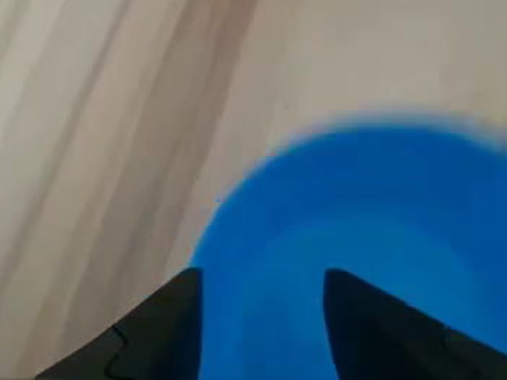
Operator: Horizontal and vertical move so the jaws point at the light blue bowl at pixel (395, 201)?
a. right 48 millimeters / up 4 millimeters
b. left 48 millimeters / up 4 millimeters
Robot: a.
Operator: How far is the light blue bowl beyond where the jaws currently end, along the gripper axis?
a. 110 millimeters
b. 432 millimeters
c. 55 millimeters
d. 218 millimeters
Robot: c.
